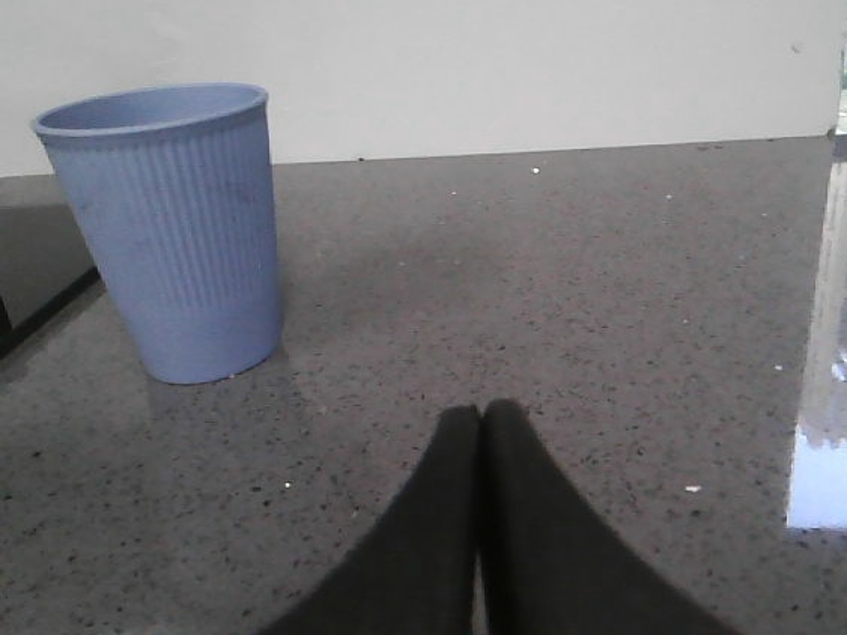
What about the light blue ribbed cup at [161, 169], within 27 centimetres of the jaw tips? Yes
